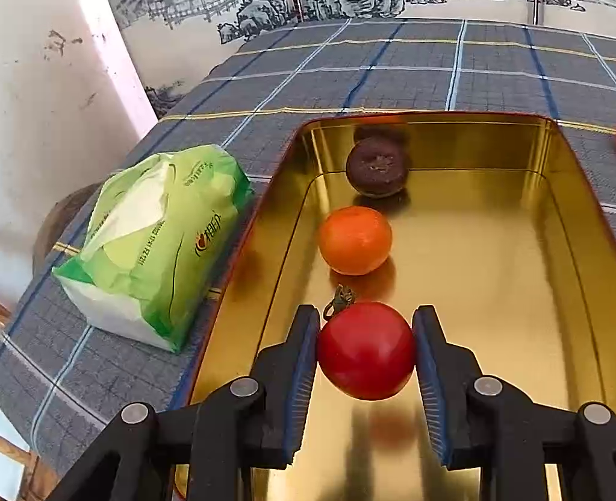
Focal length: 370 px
1. In this picture, how far from the camera is the gold tin at (574, 198) (m)?
0.166
2. What depth would a depth sensor at the camera report for the dark brown fruit at (377, 169) (m)?
0.230
3. If I'm looking through this camera, how far away is the red tomato at (368, 350) (m)?
0.098
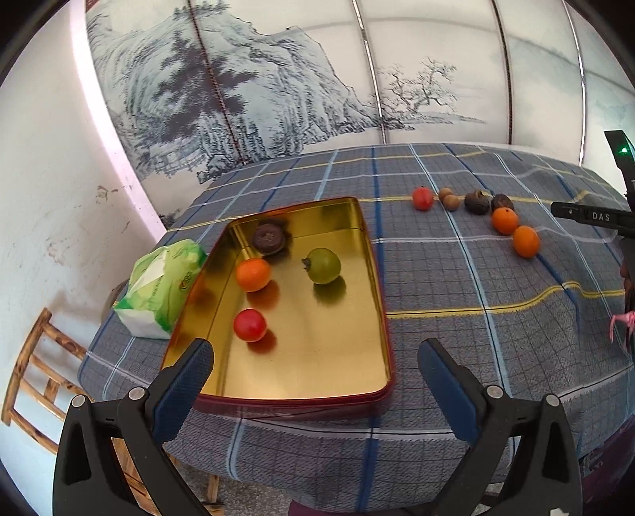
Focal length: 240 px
4. In this picture, how far from the camera is the bench at (457, 278) (m)?
0.218
5. What depth would a depth sensor at the camera report for point (424, 88) (m)?
0.560
6. If I'm looking through this camera, how far away is point (128, 254) (m)?
0.822
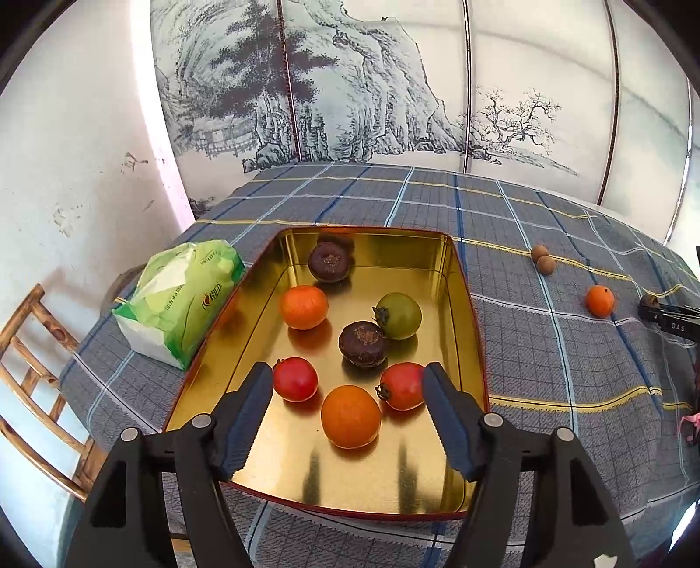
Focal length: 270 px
7. In this picture, how far from the camera is the green tissue pack at (180, 297) (m)?
0.191
8. What depth would a depth sensor at the camera report for the orange at (350, 416) (m)?
0.139
9. If I'm looking through this camera, how far away is the green tomato at (399, 316) (m)?
0.195
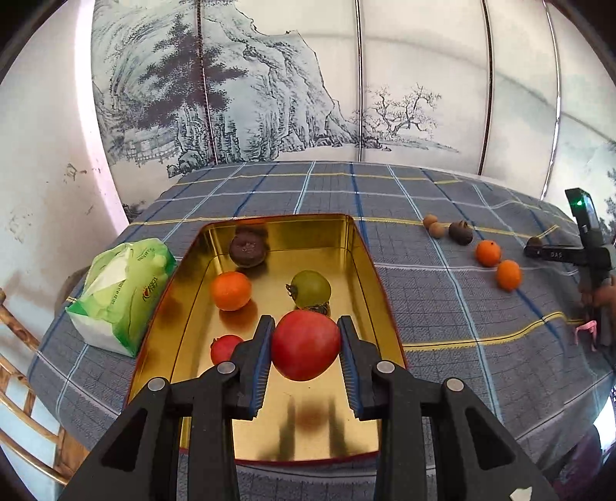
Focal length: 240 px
10. In this picture, how far from the camera is the green fruit at (311, 289) (m)?
0.200
11. What depth would a depth sensor at the camera report for the green tissue pack at (123, 292) (m)?
0.167
12. If I'm looking through this camera, how far away is the small red fruit at (224, 347) (m)?
0.157
